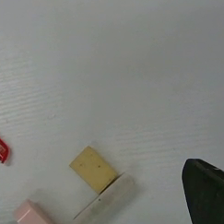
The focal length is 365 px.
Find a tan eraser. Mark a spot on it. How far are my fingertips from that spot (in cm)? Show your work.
Where the fingertips would meet: pixel (73, 166), depth: about 14.9 cm
Tan eraser: pixel (94, 167), depth: about 27.8 cm
Forward = object depth - fingertip depth = 27.8 - 14.9 = 12.9 cm
Right of the fingertips: about 1.6 cm
Down from the fingertips: about 1.9 cm
Distance = sqrt(forward^2 + right^2 + down^2) = sqrt(12.9^2 + 1.6^2 + 1.9^2) = 13.1 cm
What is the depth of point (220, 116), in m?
0.288
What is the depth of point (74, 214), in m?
0.283
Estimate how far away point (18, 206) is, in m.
0.287
